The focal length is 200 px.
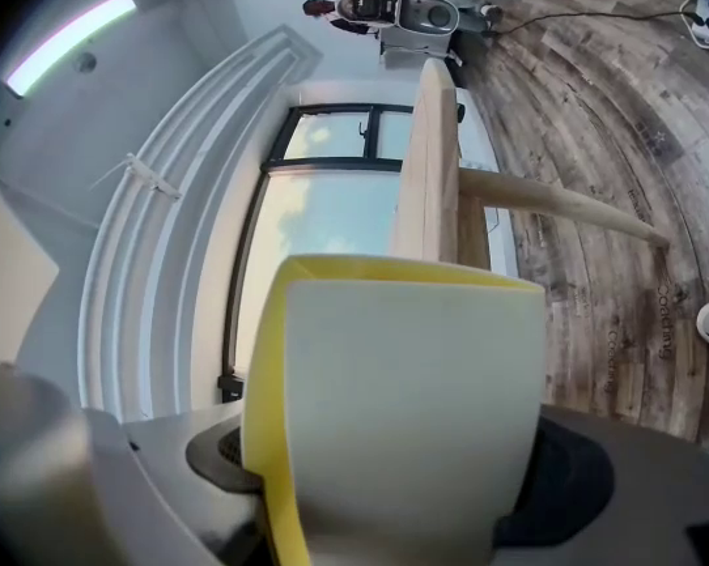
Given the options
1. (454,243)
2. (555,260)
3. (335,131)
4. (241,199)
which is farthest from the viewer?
(335,131)

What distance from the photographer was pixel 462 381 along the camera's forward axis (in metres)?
0.054

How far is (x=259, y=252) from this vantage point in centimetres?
143.1

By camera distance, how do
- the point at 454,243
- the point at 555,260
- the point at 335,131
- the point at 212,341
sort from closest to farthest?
the point at 454,243, the point at 555,260, the point at 212,341, the point at 335,131

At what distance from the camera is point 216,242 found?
1143 mm

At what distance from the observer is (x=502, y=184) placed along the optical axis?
0.197 metres

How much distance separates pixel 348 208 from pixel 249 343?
1.191 meters

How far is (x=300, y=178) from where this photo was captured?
155.6 cm

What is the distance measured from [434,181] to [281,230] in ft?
4.860

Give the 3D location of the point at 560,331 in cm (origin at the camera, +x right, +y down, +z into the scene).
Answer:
(82.8, 18.2, 53.1)

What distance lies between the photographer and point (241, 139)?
1.313 m

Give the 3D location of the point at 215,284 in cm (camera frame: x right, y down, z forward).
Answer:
(-89.3, -0.5, 115.6)

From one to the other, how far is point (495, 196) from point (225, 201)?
58.24 inches

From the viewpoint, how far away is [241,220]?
138.4cm

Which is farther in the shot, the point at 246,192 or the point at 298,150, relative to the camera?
the point at 298,150

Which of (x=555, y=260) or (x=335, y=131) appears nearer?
(x=555, y=260)

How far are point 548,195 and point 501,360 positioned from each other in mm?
289

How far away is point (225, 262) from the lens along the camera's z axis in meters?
1.253

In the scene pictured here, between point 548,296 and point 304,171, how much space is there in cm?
183.6

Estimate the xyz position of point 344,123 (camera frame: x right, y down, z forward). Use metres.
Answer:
(-0.134, -1.556, 1.672)

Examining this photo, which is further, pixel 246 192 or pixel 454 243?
pixel 246 192

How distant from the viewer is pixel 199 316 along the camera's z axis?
1014 mm

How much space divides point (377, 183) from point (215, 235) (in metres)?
1.194
